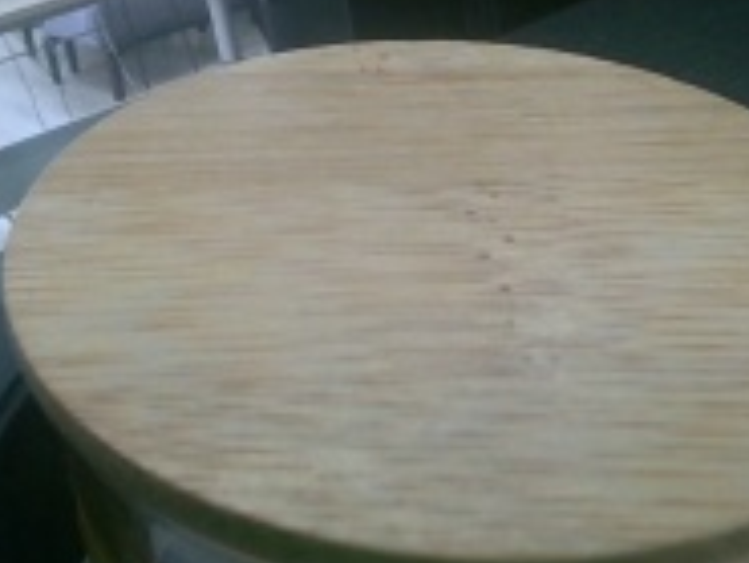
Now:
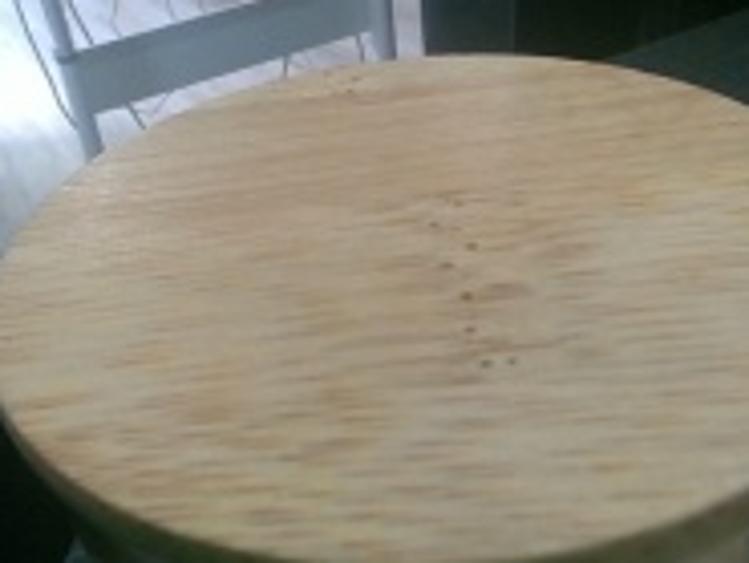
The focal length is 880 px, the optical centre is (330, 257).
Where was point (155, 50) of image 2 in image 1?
[29, 158]
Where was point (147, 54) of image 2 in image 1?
[21, 162]
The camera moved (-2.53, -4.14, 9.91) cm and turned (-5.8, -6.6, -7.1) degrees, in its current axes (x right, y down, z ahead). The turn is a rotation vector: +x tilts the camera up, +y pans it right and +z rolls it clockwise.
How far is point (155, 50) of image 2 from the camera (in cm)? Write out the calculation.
Match in image 1: (29, 158)
Lens distortion: small
Without the rotation = (29, 158) rotated by (5.8, 6.6, 7.1) degrees = (153, 41)
Parallax in y = 41 - 50 = -9 px, too small to triangulate
Depth ≈ 184.7 cm
